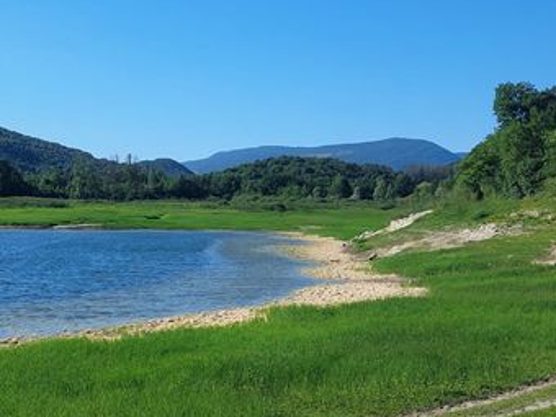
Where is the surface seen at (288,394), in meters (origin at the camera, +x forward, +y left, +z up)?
(20.97, -0.18, -5.09)

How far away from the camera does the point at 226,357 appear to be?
2395 centimetres

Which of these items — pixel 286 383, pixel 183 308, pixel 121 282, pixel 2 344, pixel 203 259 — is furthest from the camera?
pixel 203 259

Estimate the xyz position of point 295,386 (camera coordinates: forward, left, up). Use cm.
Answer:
(2166, -37, -502)

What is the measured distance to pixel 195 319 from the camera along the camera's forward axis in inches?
1482

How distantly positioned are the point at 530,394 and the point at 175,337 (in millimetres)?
12339

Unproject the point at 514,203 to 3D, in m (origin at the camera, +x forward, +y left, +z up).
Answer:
(80.30, -23.16, 0.57)

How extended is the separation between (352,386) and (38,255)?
181 feet

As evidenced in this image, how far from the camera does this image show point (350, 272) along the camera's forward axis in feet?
214

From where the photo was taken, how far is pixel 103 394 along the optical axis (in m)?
19.6

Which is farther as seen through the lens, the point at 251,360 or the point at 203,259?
the point at 203,259

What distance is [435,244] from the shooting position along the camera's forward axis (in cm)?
7385

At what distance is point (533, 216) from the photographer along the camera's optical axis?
2797 inches

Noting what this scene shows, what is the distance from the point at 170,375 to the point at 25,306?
77.1ft

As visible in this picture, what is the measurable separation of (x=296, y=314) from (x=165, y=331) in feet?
22.0

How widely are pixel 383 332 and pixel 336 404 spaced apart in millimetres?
8131

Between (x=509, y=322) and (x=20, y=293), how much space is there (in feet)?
99.7

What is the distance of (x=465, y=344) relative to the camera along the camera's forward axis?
87.9ft

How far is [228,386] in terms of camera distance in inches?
830

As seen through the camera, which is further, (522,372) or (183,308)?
(183,308)

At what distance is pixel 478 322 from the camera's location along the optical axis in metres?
30.2

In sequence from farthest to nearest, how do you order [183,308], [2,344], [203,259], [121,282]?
[203,259]
[121,282]
[183,308]
[2,344]

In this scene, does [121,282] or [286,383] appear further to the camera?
[121,282]
